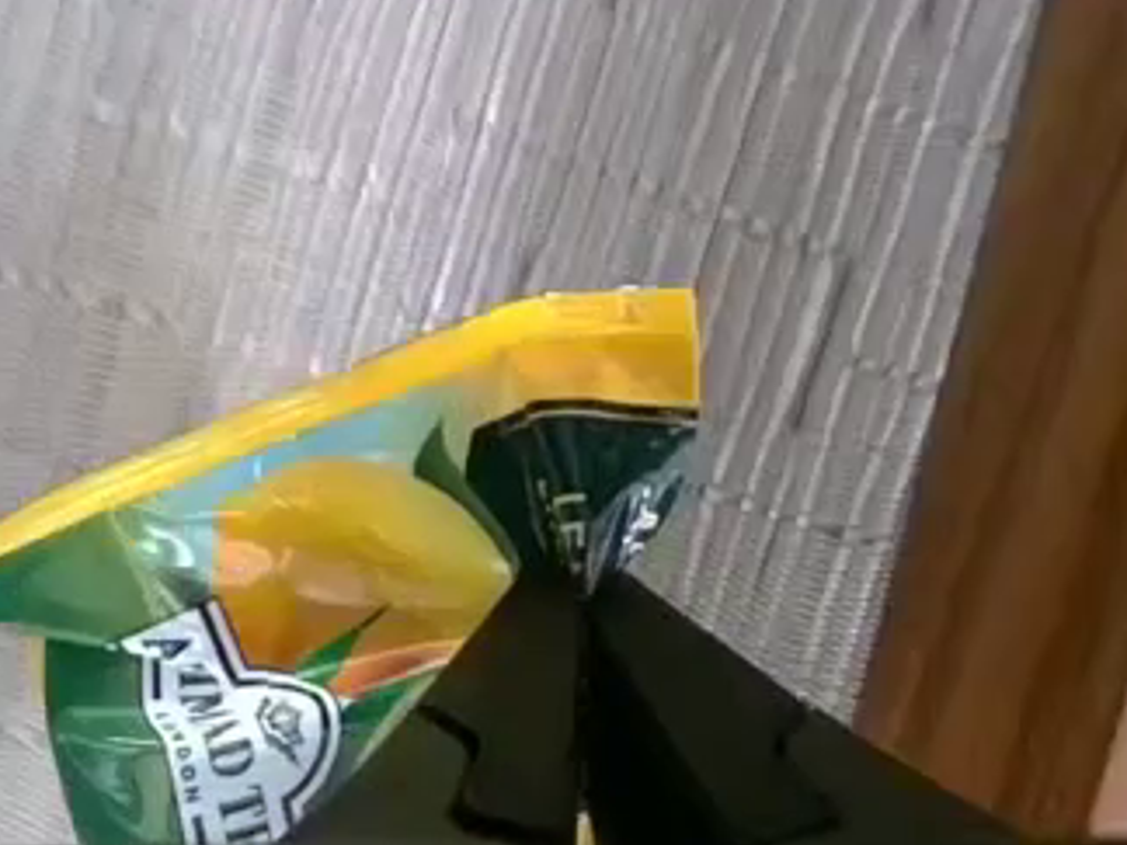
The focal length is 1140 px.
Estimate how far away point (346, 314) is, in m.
0.142
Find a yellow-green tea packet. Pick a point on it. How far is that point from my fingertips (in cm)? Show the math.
Where the fingertips would meet: pixel (588, 611), depth ≈ 10.9 cm
Yellow-green tea packet: pixel (259, 582), depth ≈ 11.1 cm
Forward = object depth - fingertip depth = 11.1 - 10.9 = 0.2 cm
Right of the fingertips ≈ -3.2 cm
Down from the fingertips ≈ -0.2 cm
Distance = sqrt(forward^2 + right^2 + down^2) = sqrt(0.2^2 + (-3.2)^2 + (-0.2)^2) = 3.2 cm
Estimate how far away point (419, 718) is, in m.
0.073
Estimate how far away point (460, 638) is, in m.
0.113
